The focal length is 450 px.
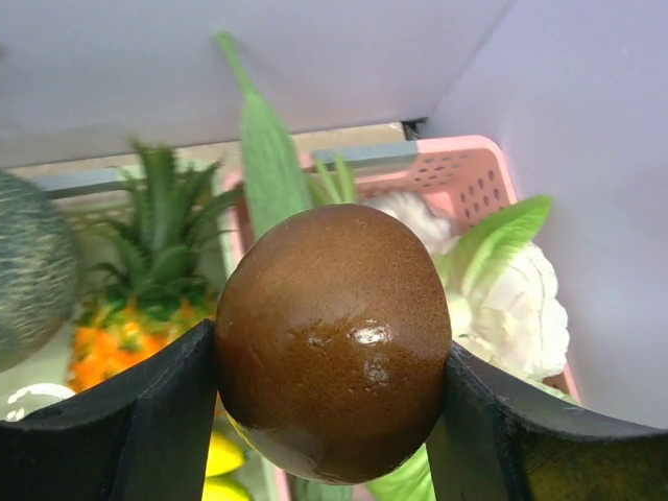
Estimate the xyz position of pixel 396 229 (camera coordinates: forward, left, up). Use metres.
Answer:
(0.122, -0.016, 0.006)

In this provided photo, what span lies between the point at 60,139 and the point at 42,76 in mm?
74

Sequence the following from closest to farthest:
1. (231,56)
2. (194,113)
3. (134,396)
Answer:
(134,396), (231,56), (194,113)

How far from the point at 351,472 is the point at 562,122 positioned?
0.266 meters

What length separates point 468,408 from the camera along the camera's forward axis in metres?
0.095

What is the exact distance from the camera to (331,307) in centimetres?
10.3

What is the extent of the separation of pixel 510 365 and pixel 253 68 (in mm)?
255

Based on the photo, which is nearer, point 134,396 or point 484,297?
point 134,396

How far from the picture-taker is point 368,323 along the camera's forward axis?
0.102 metres

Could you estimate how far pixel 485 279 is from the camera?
0.909 feet

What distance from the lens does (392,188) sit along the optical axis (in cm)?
38.2

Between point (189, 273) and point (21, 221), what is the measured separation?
0.294 feet

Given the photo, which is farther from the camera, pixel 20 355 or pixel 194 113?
pixel 194 113

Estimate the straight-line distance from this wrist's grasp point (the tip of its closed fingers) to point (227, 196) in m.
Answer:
0.174

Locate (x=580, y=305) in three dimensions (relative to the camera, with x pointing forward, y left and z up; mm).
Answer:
(296, -161, -36)

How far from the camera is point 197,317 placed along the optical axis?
27.1 cm

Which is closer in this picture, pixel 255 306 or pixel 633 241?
pixel 255 306

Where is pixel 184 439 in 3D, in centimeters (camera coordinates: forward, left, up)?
(10.2, 3.4, -4.3)

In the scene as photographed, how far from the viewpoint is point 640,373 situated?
257 millimetres

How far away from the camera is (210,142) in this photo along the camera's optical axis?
38.8 cm

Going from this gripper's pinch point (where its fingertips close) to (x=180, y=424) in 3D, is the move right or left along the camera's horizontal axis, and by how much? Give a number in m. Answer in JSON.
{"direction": "left", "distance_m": 0.030}

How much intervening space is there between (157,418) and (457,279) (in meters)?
0.238

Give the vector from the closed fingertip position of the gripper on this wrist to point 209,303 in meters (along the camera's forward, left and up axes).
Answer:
(0.133, 0.073, -0.005)

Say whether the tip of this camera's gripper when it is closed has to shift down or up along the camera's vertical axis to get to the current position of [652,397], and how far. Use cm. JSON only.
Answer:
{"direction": "down", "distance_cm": 5.3}

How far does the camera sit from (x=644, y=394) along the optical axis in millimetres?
255

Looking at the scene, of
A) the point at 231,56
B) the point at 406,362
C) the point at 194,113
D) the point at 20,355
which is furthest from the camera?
the point at 194,113
